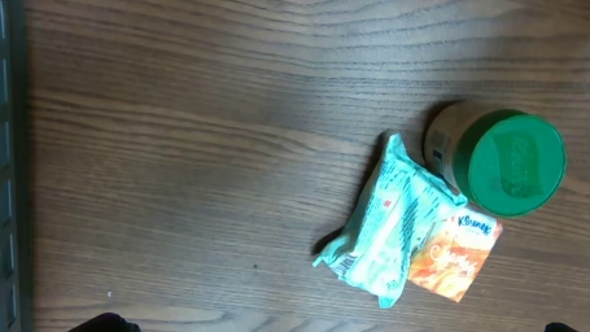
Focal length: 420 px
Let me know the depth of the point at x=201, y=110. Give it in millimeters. 317 mm
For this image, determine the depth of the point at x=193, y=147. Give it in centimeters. 32 cm
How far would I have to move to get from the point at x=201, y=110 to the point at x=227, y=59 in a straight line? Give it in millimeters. 42 mm
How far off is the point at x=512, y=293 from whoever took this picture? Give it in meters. 0.36 m
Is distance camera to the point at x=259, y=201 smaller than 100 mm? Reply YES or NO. NO
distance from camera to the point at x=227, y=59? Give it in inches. 12 in
